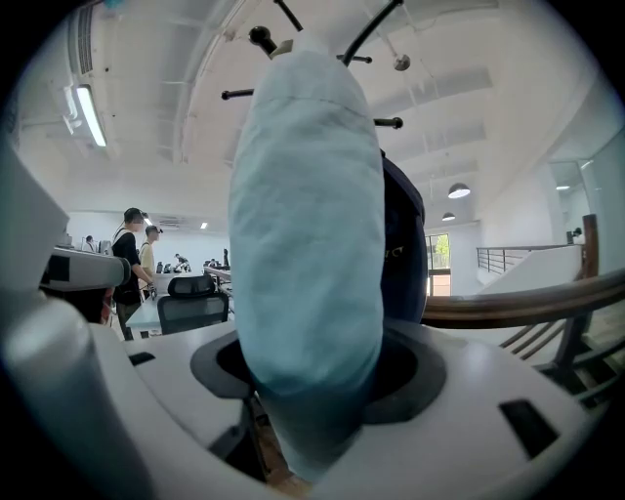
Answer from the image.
the umbrella located at x=307, y=245 depth value: 6 cm
depth to point x=424, y=265: 14 cm
front-most of point x=292, y=336, point x=232, y=152: point x=292, y=336
point-to-point distance the umbrella located at x=307, y=245–point x=232, y=152: 411 cm
point x=424, y=133 depth (from camera): 228 cm
point x=433, y=200 vs point x=390, y=130 farther: point x=433, y=200
